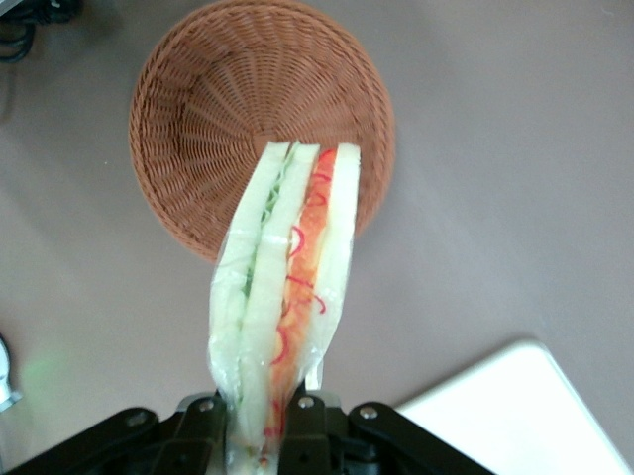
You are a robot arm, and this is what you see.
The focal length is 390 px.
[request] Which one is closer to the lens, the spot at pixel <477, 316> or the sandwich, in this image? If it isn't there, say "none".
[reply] the sandwich
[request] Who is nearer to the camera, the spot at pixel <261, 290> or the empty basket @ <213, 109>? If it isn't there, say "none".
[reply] the spot at pixel <261, 290>
